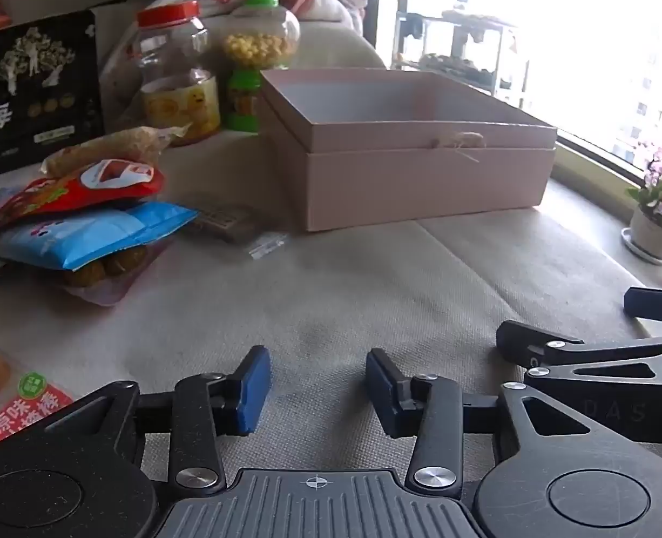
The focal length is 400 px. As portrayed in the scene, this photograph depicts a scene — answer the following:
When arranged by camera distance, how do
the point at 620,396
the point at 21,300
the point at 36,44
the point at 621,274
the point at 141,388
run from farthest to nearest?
the point at 36,44
the point at 621,274
the point at 21,300
the point at 141,388
the point at 620,396

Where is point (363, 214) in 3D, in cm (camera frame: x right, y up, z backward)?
(2.1, 3.5, -25.6)

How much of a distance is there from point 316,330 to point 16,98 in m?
0.409

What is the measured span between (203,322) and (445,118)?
34.9 cm

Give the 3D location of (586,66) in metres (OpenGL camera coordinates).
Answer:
(1.482, 1.145, -1.769)

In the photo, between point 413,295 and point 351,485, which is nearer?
point 351,485

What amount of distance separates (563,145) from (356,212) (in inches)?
88.83

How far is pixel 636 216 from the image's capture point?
4.517 feet

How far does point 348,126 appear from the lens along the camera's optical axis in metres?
0.223

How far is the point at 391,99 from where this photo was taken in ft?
1.355

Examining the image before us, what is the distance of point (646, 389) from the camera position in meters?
0.089

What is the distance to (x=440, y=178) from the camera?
0.260m

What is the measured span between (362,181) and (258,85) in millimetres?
218

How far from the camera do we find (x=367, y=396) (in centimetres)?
15.6

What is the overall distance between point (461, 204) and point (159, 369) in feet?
0.735

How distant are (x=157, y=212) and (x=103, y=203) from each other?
1.46 inches

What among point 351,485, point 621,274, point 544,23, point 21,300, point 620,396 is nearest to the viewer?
point 351,485

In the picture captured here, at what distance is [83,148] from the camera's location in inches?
10.19

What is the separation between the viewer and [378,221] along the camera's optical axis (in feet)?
0.862

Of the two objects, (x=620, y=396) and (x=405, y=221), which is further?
(x=405, y=221)

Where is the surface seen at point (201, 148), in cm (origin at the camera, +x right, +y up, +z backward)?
(-12.4, 11.6, -36.6)

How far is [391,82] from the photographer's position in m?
0.402

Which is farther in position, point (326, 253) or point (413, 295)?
point (326, 253)
